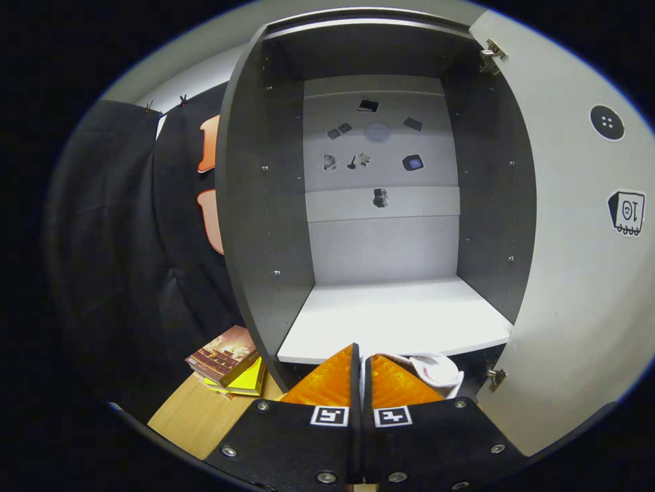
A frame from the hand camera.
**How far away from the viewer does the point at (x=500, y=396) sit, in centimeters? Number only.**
18.4

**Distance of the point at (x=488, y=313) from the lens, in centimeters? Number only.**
27.5

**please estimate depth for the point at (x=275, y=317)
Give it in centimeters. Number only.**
28.1

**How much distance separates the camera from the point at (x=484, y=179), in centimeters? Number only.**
30.0

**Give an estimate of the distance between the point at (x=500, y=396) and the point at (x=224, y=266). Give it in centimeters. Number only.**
90.8

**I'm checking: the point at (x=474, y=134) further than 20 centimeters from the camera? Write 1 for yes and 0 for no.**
1

